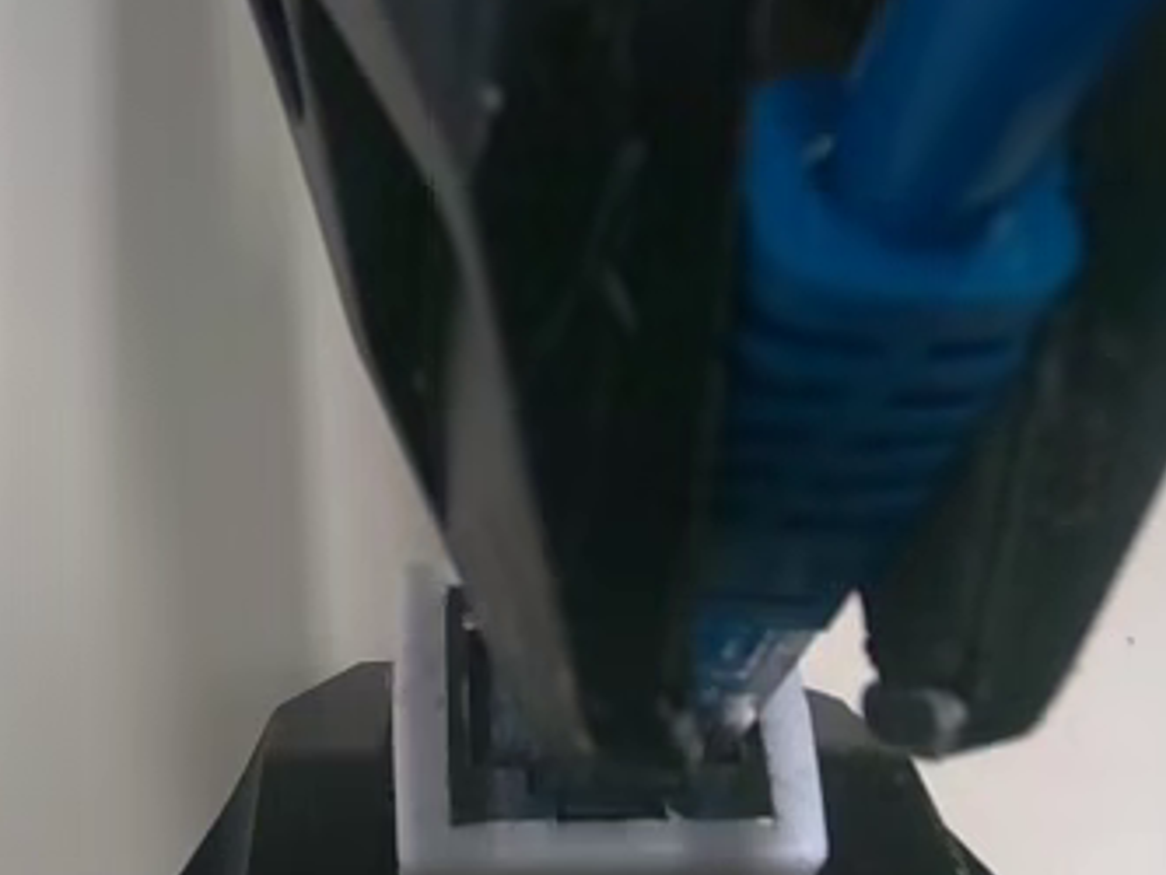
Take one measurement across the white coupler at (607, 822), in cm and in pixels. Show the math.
Real size ≈ 2.1 cm
Edge pixels: (397, 822), (824, 822)
Apparent size = 824 - 397 = 427 px
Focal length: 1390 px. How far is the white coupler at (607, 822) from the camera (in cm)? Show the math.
Depth = focal length * real size / apparent size = 1390 * 2.1 / 427 = 6.8 cm
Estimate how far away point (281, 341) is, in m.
0.125
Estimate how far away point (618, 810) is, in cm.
6.8
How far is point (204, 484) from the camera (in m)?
0.118
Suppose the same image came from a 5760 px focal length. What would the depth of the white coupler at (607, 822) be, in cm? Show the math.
Depth = focal length * real size / apparent size = 5760 * 2.1 / 427 = 28.3 cm
